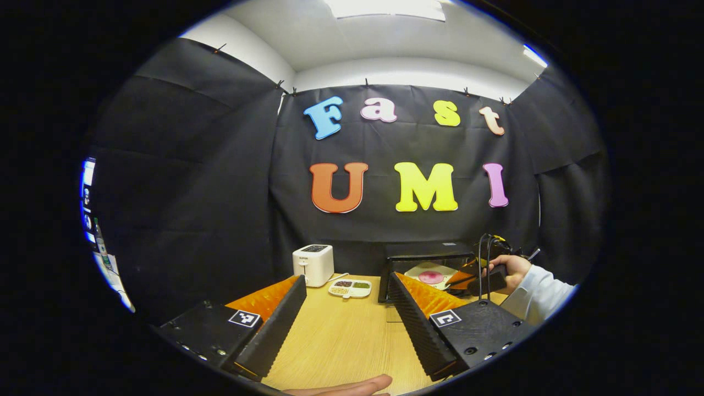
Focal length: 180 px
In this image, which is closer: point (x=465, y=91) or point (x=331, y=323)? Point (x=331, y=323)
In this image, which is closer: point (x=406, y=291) or point (x=264, y=173)? Point (x=406, y=291)
In this image, which is closer: point (x=221, y=243) or point (x=303, y=230)? Point (x=221, y=243)
How far would I have to move to get from point (x=331, y=323) to point (x=465, y=91) in a straight line, in metres? Roughly is fine. 1.66m
